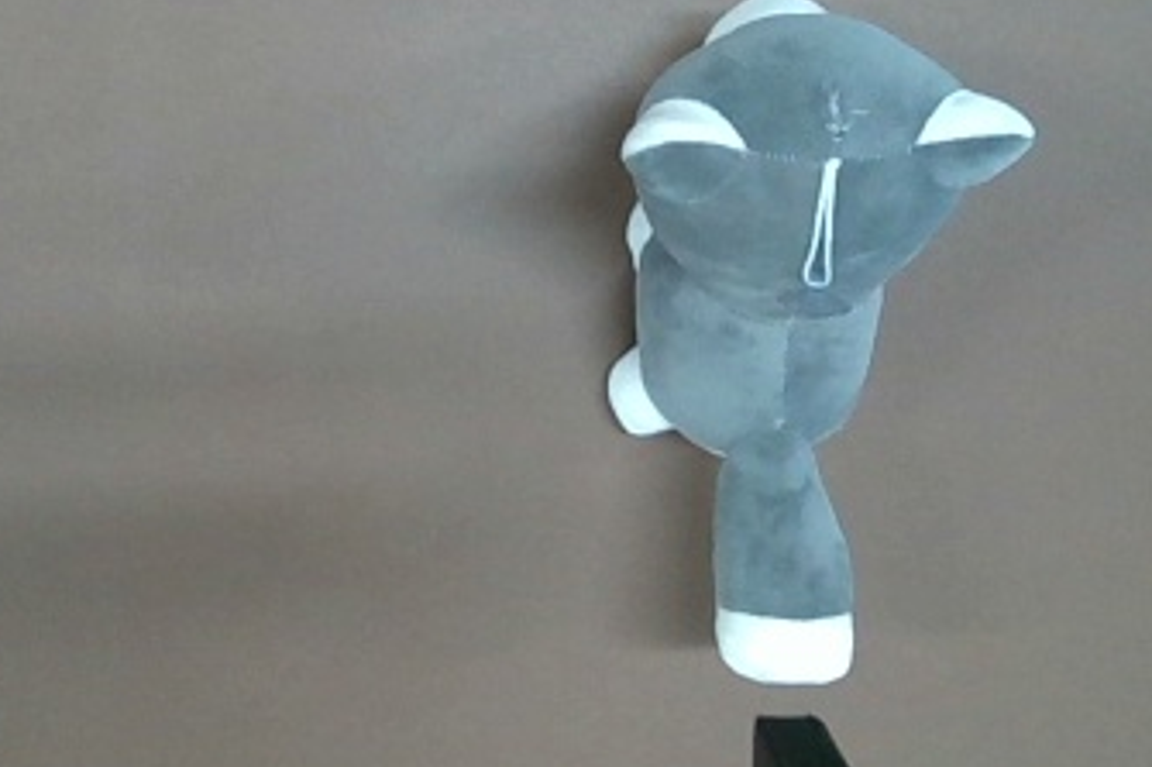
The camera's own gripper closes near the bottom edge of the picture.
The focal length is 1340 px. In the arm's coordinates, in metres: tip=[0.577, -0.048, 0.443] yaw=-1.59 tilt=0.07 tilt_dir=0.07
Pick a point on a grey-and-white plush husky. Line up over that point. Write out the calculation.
Grey-and-white plush husky: pixel (806, 239)
Spot straight below the gripper: (426, 349)
Gap right in the image ≈ 0.135 m
Gap up in the image ≈ 0.053 m
Image right, in the arm's axes = (cos(yaw), sin(yaw)) = (cos(-1.59), sin(-1.59)) = (-0.019, -1.000)
Image up, in the arm's axes = (-sin(yaw), cos(yaw)) = (1.000, -0.019)
Move = gap right × image right + gap up × image up = 0.135 × (-0.019, -1.000) + 0.053 × (1.000, -0.019) = (0.050, -0.136) m
New position = tip + move = (0.577, -0.048) + (0.050, -0.136) = (0.627, -0.184) m
Distance to move = √(0.050² + (-0.136)²) = 0.145 m
Lined up before moving (within 0.02 m)? 0.145 ≥ 0.02, so no
